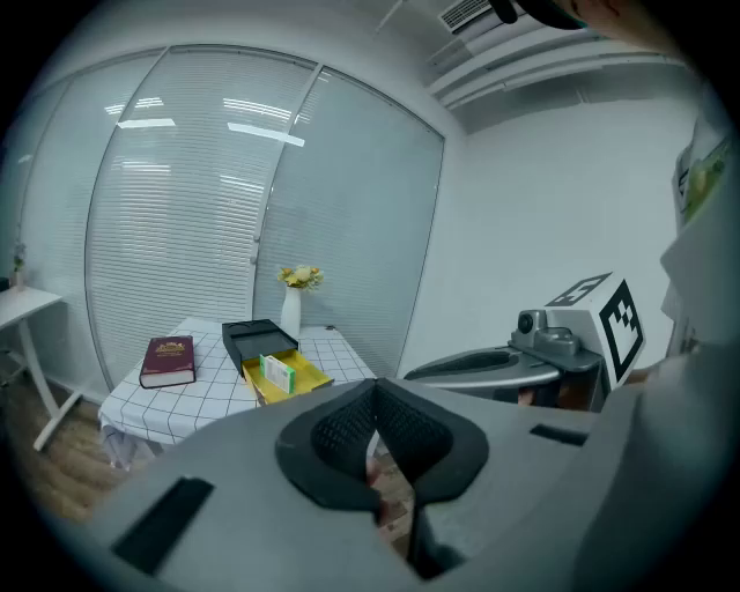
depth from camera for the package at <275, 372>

I'd estimate 0.430 m.

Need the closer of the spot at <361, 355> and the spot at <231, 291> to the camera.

That's the spot at <231, 291>.

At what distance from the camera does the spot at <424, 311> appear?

It's 1.244 m away.

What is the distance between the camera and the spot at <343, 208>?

Somewhere near 0.910 m.

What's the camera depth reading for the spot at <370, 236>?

It's about 1.026 m away.

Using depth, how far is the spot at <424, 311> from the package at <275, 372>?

Best guess: 1.052 m.

